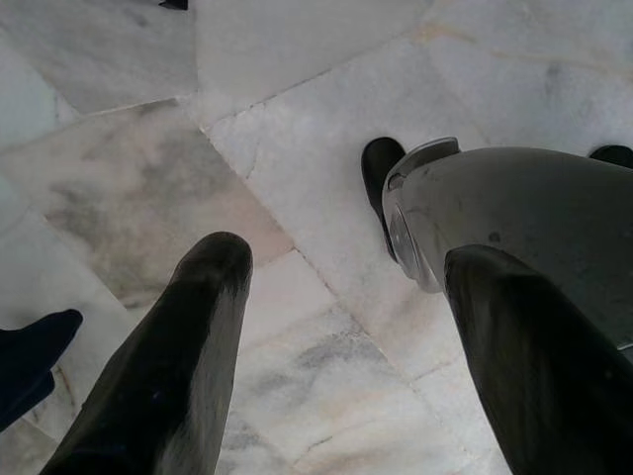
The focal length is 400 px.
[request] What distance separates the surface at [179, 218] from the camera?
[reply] 64.1 centimeters
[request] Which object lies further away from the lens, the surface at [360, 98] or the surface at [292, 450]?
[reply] The surface at [292, 450]
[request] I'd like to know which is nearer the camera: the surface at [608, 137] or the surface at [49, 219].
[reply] The surface at [608, 137]
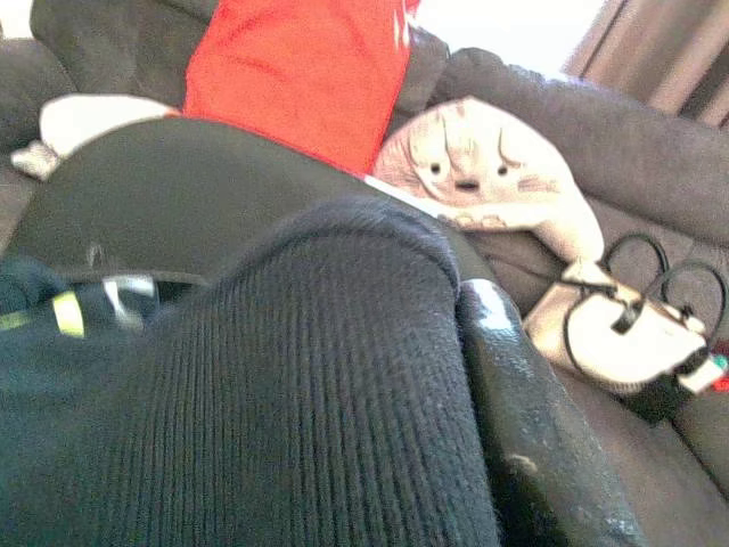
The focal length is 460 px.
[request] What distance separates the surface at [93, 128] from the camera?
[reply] 71.0 centimeters
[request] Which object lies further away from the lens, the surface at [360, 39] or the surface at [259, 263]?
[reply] The surface at [360, 39]
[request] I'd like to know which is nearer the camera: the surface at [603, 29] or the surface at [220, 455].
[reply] The surface at [220, 455]
